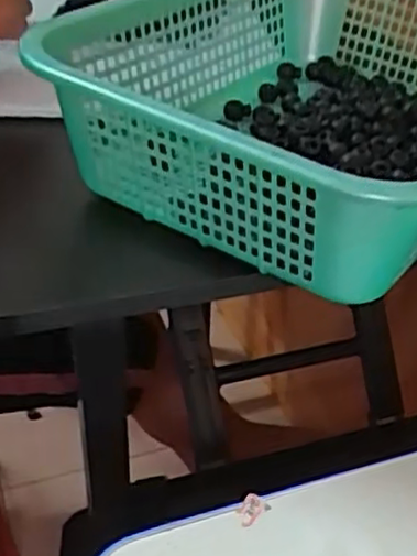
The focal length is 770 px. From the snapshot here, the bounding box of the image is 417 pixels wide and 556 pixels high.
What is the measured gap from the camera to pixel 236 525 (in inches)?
17.73

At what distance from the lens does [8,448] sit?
1.312 metres

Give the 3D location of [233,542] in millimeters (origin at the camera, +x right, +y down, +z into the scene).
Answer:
(15, 156, 440)

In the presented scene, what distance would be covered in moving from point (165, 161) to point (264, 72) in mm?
283

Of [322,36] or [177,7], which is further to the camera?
[322,36]

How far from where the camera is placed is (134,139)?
48.1 centimetres

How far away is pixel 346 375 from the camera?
4.569ft

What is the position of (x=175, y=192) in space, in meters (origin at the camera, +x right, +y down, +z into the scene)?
(-0.020, -0.053, 0.489)

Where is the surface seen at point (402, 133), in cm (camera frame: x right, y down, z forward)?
(15.1, -11.2, 60.3)

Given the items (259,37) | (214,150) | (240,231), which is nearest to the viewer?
(214,150)

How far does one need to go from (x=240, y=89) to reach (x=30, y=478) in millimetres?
880

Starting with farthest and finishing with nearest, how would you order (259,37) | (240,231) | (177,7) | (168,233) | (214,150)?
(259,37) > (177,7) > (168,233) > (240,231) > (214,150)

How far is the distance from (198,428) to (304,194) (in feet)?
1.078

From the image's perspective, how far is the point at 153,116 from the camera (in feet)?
1.470

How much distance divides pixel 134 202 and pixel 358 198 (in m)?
0.192

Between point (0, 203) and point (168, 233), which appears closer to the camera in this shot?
point (168, 233)

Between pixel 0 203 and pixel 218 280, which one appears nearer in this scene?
pixel 218 280

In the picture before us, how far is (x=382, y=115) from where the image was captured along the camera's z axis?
61.4 centimetres

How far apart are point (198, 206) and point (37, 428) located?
3.052ft

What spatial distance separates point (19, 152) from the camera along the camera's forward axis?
2.217 feet

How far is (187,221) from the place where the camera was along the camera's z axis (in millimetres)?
499

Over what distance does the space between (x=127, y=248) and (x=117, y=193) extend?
38mm

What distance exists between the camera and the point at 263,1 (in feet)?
2.247
